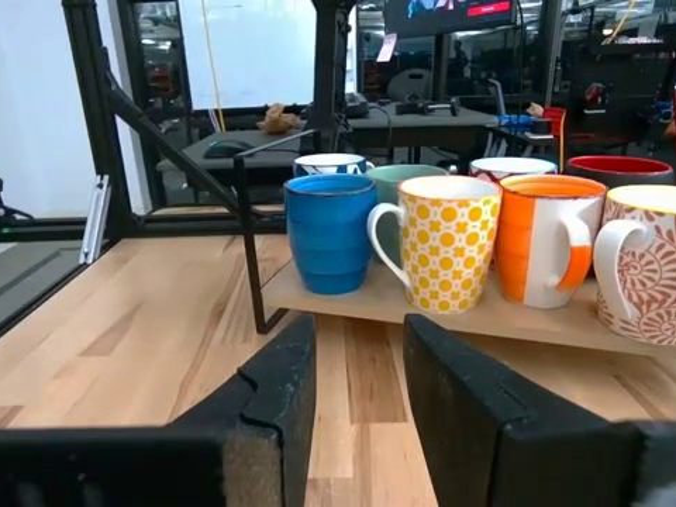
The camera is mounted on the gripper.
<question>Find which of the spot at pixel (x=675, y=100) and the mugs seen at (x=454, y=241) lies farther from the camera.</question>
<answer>the spot at pixel (x=675, y=100)</answer>
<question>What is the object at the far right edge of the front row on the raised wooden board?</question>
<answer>A mug with a red pattern</answer>
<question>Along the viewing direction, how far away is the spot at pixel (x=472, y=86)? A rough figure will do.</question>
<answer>3.7 m</answer>
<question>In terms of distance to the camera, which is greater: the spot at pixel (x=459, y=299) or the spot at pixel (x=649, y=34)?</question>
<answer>the spot at pixel (x=649, y=34)</answer>
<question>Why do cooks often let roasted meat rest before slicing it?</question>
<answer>Resting helps the meat hold on to more of its juices when it is cut.</answer>
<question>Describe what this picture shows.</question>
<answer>A gripper's two dark jaws point toward a group of colourful mugs on a low wooden rack, with a cluttered workspace behind.</answer>
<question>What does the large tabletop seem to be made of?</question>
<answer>Wood</answer>
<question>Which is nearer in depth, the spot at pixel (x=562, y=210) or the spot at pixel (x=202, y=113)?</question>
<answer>the spot at pixel (x=562, y=210)</answer>
